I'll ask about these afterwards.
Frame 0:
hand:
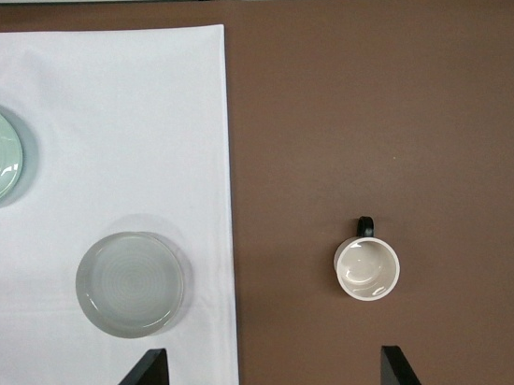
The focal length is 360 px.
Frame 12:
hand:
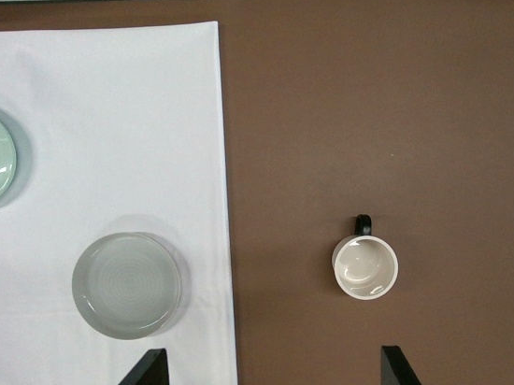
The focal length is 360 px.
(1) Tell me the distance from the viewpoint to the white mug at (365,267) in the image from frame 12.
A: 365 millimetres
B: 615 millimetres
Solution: B
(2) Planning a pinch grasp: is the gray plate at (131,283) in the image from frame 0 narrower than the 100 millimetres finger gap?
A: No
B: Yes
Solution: A
